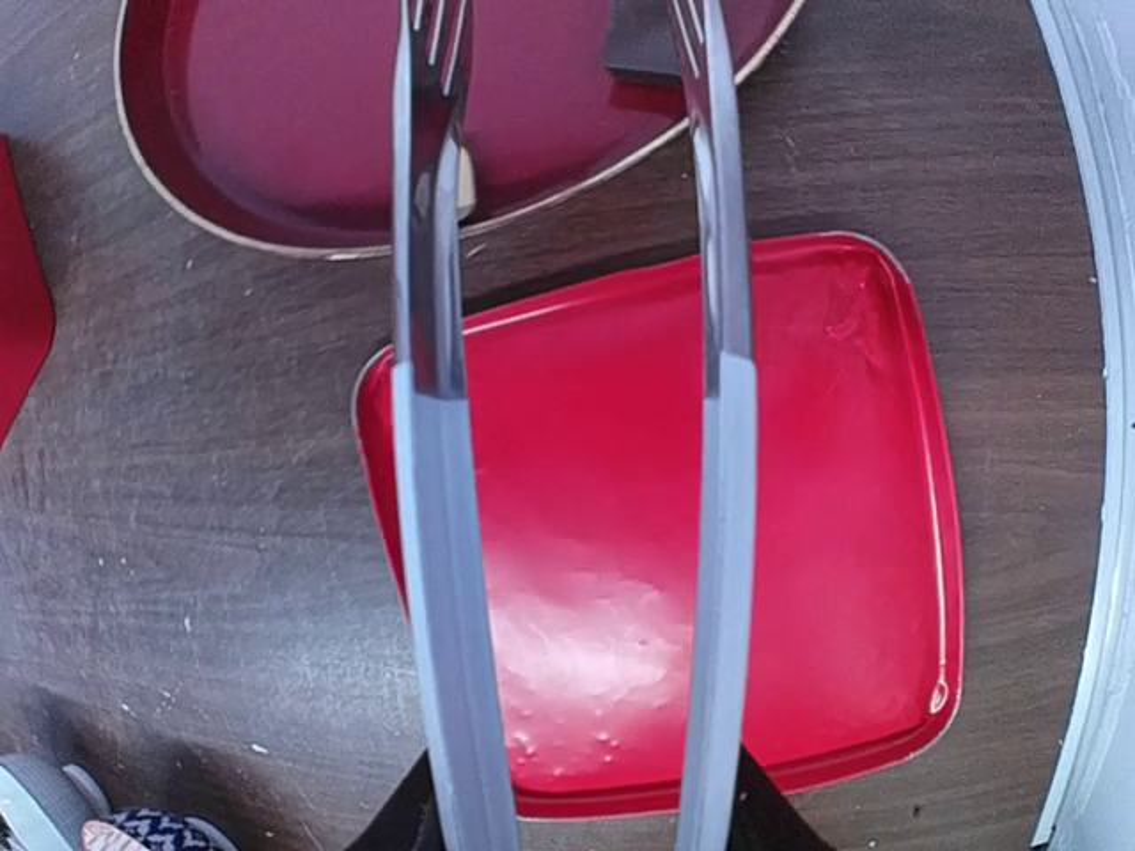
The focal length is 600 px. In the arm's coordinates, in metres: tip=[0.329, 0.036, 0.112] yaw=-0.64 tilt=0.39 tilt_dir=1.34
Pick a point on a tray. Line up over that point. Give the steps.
Tray: at (586, 373)
Going straight down, the gripper lands at: (634, 568)
Gap right in the image ≈ -0.014 m
Gap up in the image ≈ 0.064 m
Image right, in the arm's axes = (cos(yaw), sin(yaw)) = (cos(-0.64), sin(-0.64)) = (0.802, -0.597)
Image up, in the arm's axes = (-sin(yaw), cos(yaw)) = (0.597, 0.802)
Move = gap right · image right + gap up · image up = -0.014 · (0.802, -0.597) + 0.064 · (0.597, 0.802) = (0.027, 0.060) m
Goal = tip + move = (0.329, 0.036) + (0.027, 0.060) = (0.356, 0.096) m
Distance to move = √(0.027² + 0.060²) = 0.066 m
Lined up before the move (within 0.02 m)? 0.066 ≥ 0.02, so no
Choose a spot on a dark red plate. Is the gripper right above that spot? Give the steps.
Dark red plate: at (254, 101)
Going straight down, the gripper lands at: (634, 568)
Gap right in the image ≈ -0.146 m
Gap up in the image ≈ 0.181 m
Image right, in the arm's axes = (cos(yaw), sin(yaw)) = (cos(-0.64), sin(-0.64)) = (0.802, -0.597)
Image up, in the arm's axes = (-sin(yaw), cos(yaw)) = (0.597, 0.802)
Move = gap right · image right + gap up · image up = -0.146 · (0.802, -0.597) + 0.181 · (0.597, 0.802) = (-0.009, 0.232) m
Goal = tip + move = (0.329, 0.036) + (-0.009, 0.232) = (0.320, 0.268) m
Distance to move = √((-0.009)² + 0.232²) = 0.232 m
Lined up (within 0.02 m)? 0.232 ≥ 0.02, so no
